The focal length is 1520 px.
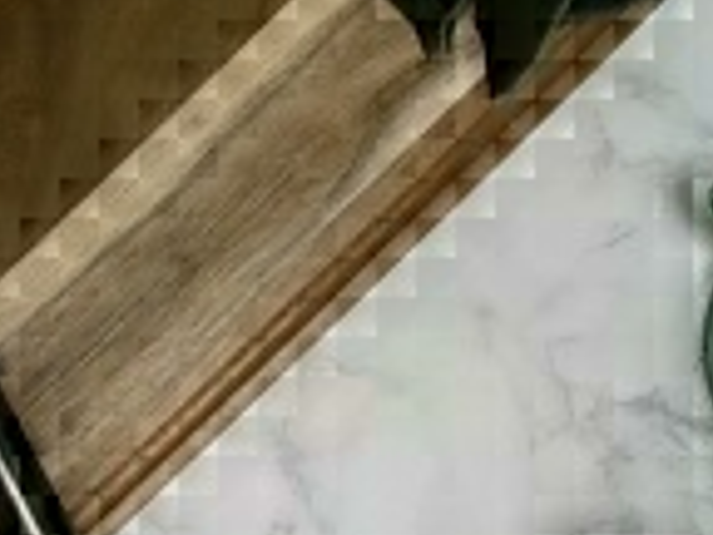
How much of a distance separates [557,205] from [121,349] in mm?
163

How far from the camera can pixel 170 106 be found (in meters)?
0.53

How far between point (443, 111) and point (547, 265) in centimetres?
6.6

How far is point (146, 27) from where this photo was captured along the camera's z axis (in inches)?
20.72

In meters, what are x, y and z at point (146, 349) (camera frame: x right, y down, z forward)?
(-0.072, 0.028, 0.521)

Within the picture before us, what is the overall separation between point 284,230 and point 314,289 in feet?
0.08

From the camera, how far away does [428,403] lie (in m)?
0.55

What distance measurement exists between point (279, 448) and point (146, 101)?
130 millimetres

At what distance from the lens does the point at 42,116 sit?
0.52m

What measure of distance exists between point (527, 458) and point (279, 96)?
0.511 feet

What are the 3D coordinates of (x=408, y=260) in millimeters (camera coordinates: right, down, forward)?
(18, -3, 546)

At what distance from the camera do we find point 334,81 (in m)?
0.54

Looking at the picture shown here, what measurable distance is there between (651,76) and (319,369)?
15.7cm

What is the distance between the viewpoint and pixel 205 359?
0.53 m

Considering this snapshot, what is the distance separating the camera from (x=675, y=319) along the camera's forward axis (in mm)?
563

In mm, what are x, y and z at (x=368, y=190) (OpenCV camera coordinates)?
(4, -27, 538)

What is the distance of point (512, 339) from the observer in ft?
1.81

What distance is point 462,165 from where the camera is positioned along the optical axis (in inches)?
21.43
